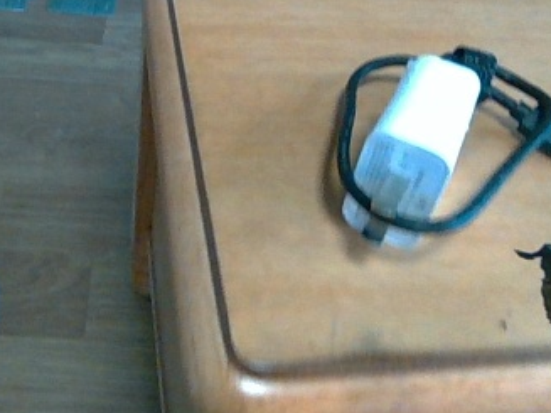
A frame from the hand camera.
fingers to the charger located at column 418, row 142 forward along the gripper's axis: 8.0 centimeters
